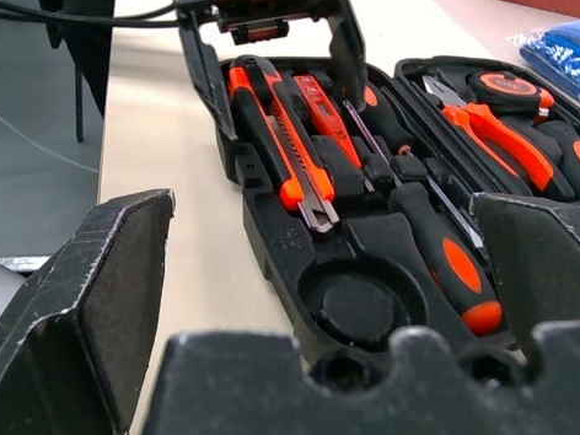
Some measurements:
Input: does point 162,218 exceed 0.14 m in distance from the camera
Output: No
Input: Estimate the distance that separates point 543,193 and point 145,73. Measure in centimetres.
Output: About 28.9 cm, straight-line.
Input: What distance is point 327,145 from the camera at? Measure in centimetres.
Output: Looks like 29.6 cm.
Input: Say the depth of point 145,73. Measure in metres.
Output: Roughly 0.359 m.
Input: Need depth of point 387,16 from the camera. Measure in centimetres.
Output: I'd say 54.1 cm.
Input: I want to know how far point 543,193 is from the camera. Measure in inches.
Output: It's roughly 12.0 in from the lens.
